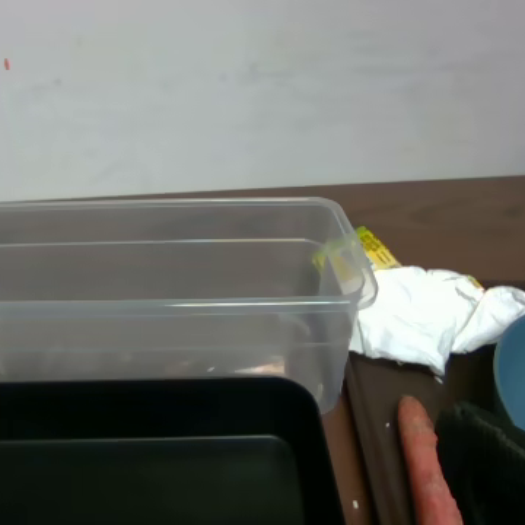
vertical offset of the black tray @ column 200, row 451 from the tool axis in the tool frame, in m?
0.150 metres down.
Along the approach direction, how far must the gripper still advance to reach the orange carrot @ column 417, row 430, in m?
0.125 metres.
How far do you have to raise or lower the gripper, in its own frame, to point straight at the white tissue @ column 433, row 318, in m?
0.108 metres down.
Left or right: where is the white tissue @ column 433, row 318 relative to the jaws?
Right.
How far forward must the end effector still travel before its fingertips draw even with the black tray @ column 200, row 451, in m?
0.130 metres.
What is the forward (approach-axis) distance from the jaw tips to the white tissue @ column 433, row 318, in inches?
8.2 inches.
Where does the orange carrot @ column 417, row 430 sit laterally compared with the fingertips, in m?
0.114 metres to the right.
